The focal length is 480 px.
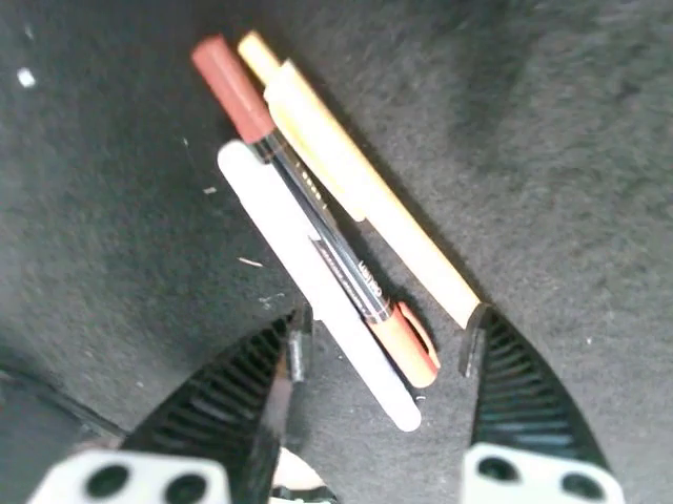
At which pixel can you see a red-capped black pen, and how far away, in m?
(317,221), 0.163 m

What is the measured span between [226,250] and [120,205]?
40 millimetres

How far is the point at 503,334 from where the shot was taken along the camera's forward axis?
116 millimetres

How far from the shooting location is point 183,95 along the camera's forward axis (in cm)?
14.6

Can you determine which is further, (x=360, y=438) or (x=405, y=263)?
(x=360, y=438)

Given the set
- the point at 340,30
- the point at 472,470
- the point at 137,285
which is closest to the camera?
the point at 472,470

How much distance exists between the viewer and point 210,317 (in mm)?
195

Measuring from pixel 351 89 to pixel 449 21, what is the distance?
32 millimetres

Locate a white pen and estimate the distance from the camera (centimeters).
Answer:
[306, 268], 16.9 centimeters

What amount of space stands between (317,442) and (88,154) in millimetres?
174

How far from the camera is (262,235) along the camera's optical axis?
172 millimetres

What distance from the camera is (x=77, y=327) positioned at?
204 millimetres

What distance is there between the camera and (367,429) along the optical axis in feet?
0.78

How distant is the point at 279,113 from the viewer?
14.2 centimetres

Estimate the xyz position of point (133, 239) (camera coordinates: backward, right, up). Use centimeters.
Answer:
(-17.6, -7.5, 0.2)

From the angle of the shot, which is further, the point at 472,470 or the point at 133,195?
the point at 133,195

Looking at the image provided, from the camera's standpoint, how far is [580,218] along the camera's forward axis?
161mm

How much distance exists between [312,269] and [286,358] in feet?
0.18

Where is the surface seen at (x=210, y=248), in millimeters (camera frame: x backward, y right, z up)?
(-176, -46, -1)

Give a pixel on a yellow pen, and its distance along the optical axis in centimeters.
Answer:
(347,173), 15.0 centimeters
